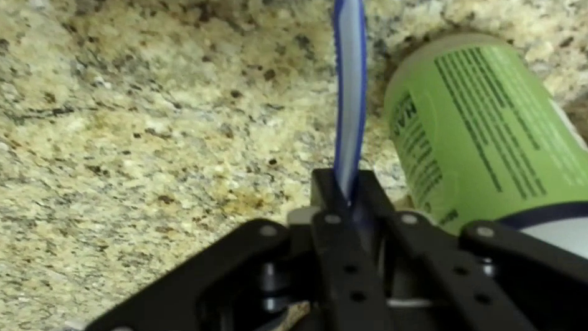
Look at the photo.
please estimate depth for pixel (42,217)
Give it in millimeters. Use a full sentence.
The depth of pixel (42,217) is 299 millimeters.
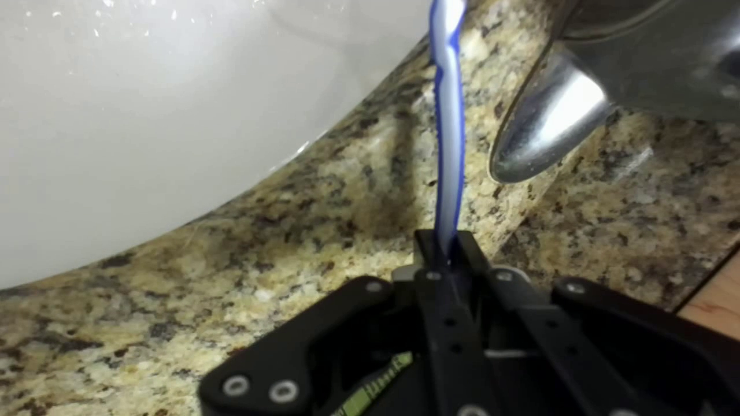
please estimate depth for the toothbrush @ (449,133)
Give it in millimeters. Use a full sentence.
The depth of the toothbrush @ (449,133) is 139 millimeters.
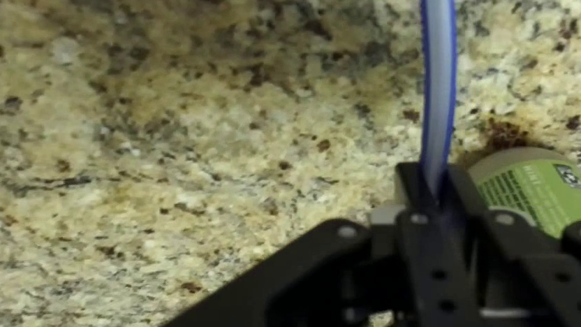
please estimate depth for the slim blue-and-white plastic toothbrush @ (437,53)
Give it in millimeters. Use a full sentence.
The depth of the slim blue-and-white plastic toothbrush @ (437,53) is 136 millimeters.
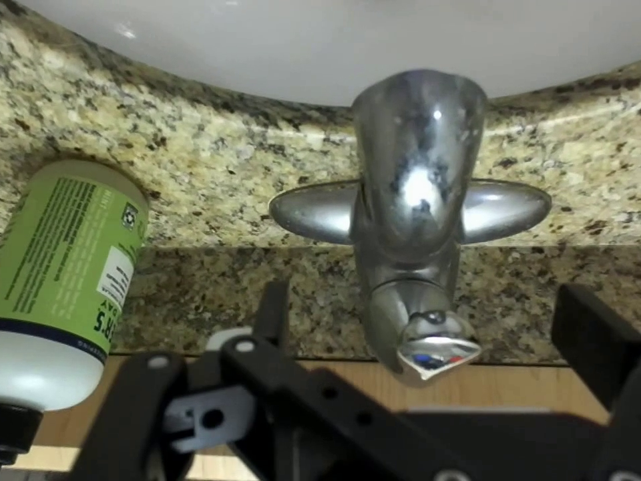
please estimate depth for the green soap bottle @ (58,267)
Give it in millimeters. Use a full sentence.
The depth of the green soap bottle @ (58,267) is 244 millimeters.
